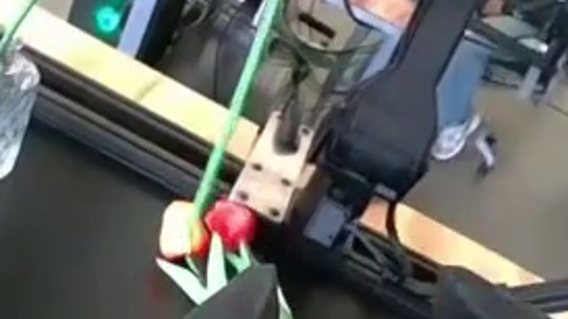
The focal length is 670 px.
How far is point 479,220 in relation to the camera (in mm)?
2787

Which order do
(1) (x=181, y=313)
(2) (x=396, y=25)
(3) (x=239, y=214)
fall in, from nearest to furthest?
(1) (x=181, y=313)
(3) (x=239, y=214)
(2) (x=396, y=25)

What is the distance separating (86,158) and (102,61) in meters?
0.17

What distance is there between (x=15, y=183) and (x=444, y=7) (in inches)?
13.66

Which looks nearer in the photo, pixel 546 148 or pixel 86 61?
pixel 86 61

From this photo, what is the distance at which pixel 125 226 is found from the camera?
52.0 cm

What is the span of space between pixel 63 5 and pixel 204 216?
2.42 meters

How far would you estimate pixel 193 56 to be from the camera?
239.0 centimetres

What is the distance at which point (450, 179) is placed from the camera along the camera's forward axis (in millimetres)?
3005

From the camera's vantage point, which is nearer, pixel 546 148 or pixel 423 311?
pixel 423 311

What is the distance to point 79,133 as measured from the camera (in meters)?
0.58

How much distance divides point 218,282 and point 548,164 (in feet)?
11.71

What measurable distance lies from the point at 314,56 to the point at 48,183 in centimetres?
230.4

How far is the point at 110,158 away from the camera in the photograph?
0.58 meters

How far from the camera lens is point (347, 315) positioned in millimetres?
549

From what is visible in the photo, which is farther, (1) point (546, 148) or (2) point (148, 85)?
(1) point (546, 148)

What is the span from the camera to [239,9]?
2727mm

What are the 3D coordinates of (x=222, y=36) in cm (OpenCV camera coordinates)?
(-23.3, -47.2, 261.1)

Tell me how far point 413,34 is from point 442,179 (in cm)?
252.7

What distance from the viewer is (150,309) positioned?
46.1 cm

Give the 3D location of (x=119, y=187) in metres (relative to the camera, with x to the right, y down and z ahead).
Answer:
(-0.135, 0.023, 0.554)

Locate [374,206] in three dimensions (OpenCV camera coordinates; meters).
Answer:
(0.089, 0.046, 0.656)

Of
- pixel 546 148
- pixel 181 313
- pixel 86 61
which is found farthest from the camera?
pixel 546 148
